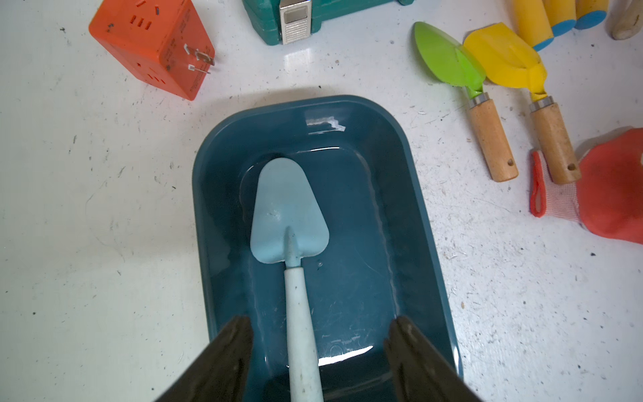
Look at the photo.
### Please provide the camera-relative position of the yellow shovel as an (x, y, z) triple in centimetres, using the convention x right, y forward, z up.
(20.7, 24.4, 14.2)

